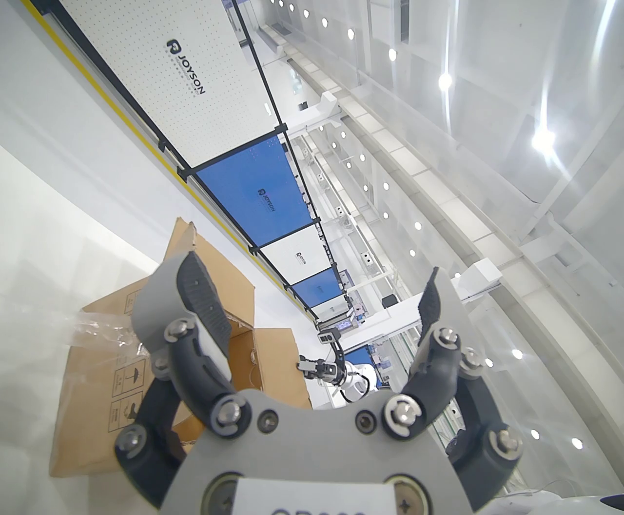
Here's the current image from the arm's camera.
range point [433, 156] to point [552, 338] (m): 6.15
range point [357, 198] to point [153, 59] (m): 8.81
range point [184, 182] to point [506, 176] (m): 7.50
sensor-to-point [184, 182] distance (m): 2.25
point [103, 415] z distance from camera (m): 0.27
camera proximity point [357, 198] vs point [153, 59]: point [153, 59]
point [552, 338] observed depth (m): 5.44
